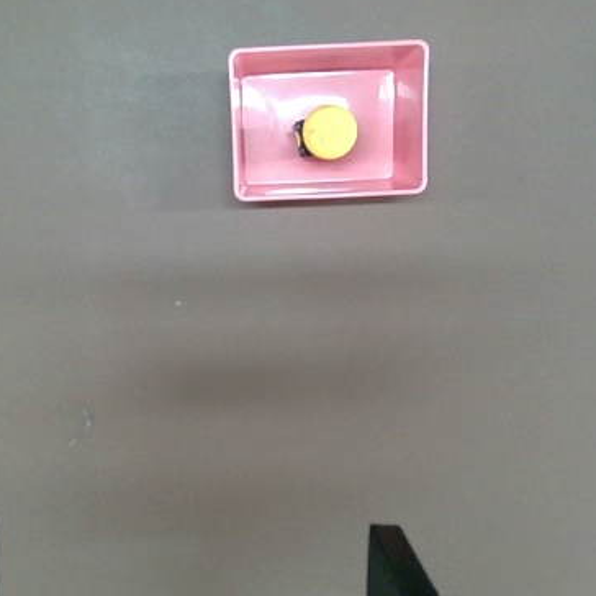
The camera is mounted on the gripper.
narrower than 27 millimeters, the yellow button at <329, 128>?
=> No
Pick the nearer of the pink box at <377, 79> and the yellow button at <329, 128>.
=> The yellow button
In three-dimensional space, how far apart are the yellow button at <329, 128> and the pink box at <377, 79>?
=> 103 millimeters
